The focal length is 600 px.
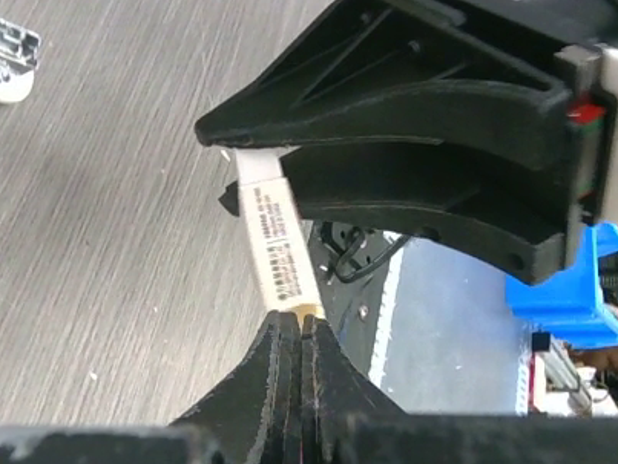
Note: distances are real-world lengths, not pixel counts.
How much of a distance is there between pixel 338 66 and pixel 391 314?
0.347m

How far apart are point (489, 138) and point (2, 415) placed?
0.220m

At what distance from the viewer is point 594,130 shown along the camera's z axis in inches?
6.51

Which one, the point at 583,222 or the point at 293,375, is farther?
the point at 583,222

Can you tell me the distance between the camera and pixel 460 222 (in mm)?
202

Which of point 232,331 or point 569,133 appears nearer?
point 569,133

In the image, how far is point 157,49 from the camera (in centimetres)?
34.3

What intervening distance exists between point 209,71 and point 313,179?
0.595ft

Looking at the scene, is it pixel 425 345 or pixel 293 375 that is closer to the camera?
pixel 293 375

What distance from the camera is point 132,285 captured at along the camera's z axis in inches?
12.18

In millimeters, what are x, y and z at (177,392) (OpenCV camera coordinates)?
(-71, 87, 324)

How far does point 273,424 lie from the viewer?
78mm

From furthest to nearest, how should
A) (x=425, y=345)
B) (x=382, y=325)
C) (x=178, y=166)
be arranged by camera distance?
(x=425, y=345) → (x=382, y=325) → (x=178, y=166)

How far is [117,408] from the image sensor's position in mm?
292

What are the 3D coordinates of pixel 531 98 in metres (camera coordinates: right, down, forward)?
(0.057, -0.034, 0.154)

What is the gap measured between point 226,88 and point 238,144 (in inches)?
7.62

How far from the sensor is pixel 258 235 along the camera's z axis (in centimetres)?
18.3

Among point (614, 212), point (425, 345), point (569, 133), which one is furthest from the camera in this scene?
point (425, 345)

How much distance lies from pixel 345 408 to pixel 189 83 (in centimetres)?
30.9

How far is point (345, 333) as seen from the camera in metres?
0.458

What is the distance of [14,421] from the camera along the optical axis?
25.1 cm

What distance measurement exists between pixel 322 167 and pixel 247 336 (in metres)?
0.176

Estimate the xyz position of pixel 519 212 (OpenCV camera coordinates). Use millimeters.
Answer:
(69, -6, 196)
